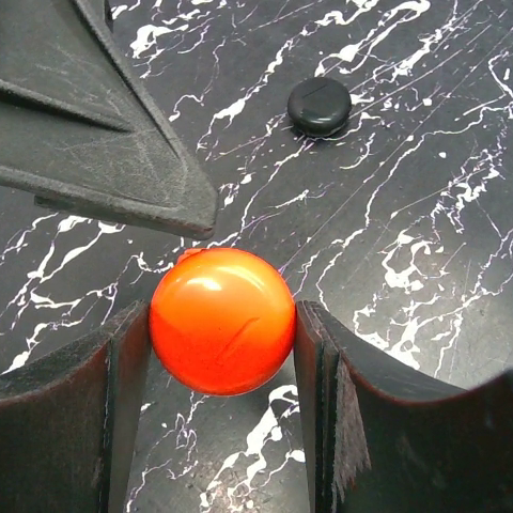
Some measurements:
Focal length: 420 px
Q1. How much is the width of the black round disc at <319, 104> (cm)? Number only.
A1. 4.7

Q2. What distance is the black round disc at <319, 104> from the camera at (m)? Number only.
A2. 0.316

